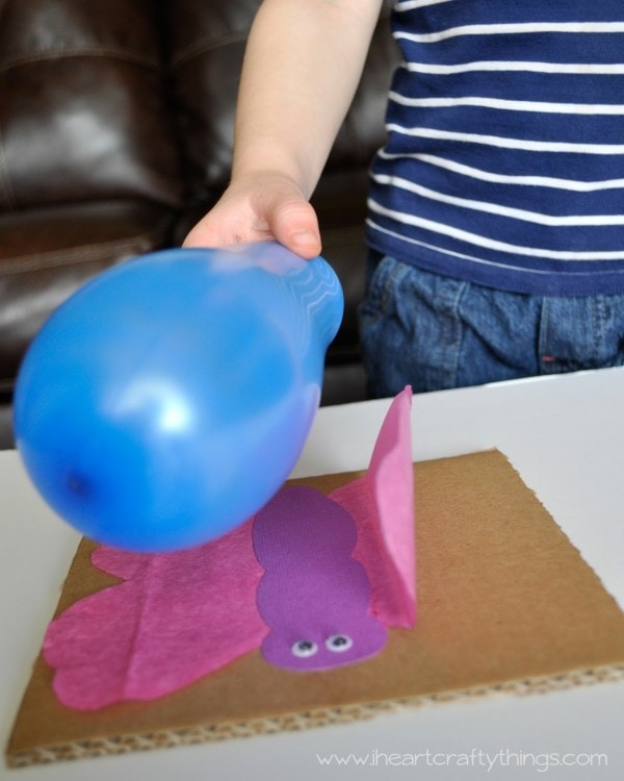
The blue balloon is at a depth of 548 mm.
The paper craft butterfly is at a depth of 664 mm.
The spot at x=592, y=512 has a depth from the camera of 724 mm.
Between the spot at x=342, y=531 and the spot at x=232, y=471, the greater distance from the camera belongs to the spot at x=342, y=531.
